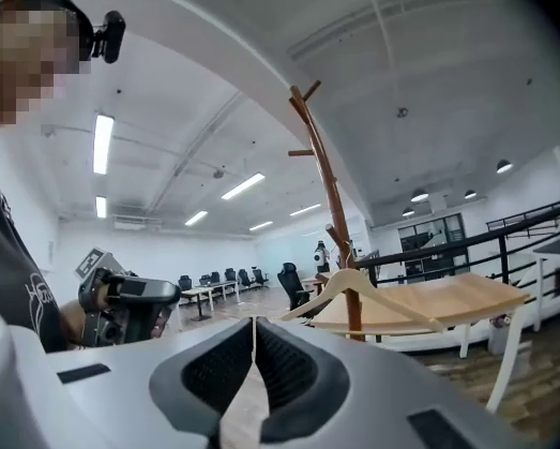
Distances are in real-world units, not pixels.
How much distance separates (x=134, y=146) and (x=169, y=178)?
1.075m

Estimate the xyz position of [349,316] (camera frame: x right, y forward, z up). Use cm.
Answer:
(17.6, 35.1, -22.0)

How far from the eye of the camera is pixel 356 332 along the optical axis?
0.324 meters

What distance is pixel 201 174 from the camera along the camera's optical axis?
350.4 cm

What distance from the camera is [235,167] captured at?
3.654 metres

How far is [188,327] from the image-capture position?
265.7cm

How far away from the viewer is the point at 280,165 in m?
3.913

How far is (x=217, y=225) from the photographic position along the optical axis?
6.074 m

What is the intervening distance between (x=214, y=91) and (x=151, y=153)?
1714 mm

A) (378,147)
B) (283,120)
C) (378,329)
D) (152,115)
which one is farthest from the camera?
(378,147)

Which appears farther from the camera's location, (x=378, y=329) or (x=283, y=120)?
(x=283, y=120)

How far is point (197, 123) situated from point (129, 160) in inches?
65.18

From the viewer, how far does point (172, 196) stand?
4.014 m

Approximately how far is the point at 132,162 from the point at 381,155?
5.436m

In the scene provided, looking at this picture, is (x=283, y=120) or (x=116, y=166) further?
(x=116, y=166)

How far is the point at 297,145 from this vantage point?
3358mm

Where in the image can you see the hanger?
[354,283]

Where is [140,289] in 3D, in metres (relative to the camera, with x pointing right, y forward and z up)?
(-0.178, 0.153, -0.083)
